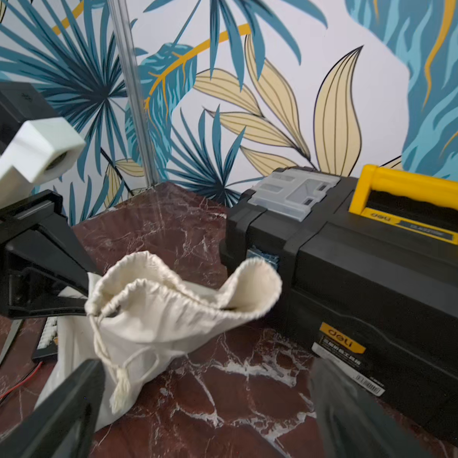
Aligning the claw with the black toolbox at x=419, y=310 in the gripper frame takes 19.4 cm to the right and 8.3 cm down.
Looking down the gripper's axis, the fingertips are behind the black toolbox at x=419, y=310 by 11.7 cm.
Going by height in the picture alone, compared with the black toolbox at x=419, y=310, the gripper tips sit lower.
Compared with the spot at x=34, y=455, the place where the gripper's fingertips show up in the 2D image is higher.
